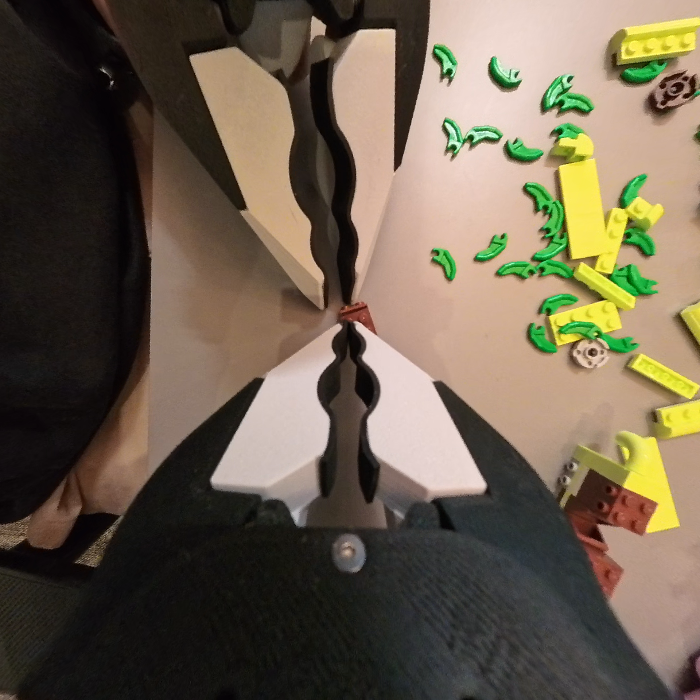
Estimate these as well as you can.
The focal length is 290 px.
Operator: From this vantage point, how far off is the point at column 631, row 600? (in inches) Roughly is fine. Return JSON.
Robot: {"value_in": 6}
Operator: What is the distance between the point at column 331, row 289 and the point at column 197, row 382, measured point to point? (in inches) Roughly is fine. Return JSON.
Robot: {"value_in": 4}
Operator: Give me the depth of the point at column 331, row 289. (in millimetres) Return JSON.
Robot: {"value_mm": 164}
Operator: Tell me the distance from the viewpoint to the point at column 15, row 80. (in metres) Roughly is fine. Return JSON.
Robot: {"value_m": 0.13}
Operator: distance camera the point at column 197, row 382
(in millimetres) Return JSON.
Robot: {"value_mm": 171}
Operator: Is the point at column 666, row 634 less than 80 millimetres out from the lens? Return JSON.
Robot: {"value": false}
